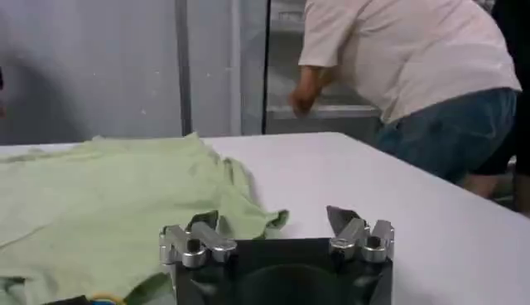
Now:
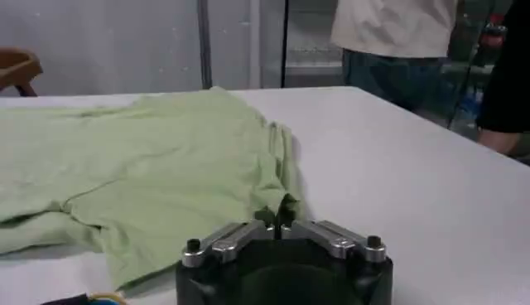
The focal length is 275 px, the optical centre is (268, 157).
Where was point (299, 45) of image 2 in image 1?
[279, 90]
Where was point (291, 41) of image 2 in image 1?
[272, 86]
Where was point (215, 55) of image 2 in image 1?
[196, 99]
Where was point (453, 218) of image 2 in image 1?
out of view
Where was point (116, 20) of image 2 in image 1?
[93, 65]
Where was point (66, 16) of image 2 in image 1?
[40, 62]
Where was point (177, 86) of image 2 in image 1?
[155, 131]
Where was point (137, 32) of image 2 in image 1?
[115, 77]
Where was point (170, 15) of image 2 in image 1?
[150, 61]
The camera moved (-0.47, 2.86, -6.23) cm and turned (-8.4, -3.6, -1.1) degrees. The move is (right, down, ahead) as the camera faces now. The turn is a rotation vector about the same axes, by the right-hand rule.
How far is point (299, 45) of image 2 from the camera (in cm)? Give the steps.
Same point in image 1: (279, 90)
Lens distortion: small
With the camera's turn undone = (279, 90) rotated by (8.4, 3.6, 1.1) degrees = (299, 45)
Parallax in x = 299 - 299 = 0 px, too small to triangulate
Depth: about 163.1 cm
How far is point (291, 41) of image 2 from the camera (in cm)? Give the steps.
Same point in image 1: (272, 86)
Lens distortion: small
With the camera's turn undone = (272, 86) rotated by (8.4, 3.6, 1.1) degrees = (292, 41)
Parallax in x = 292 - 291 = 1 px, too small to triangulate
Depth: about 161.1 cm
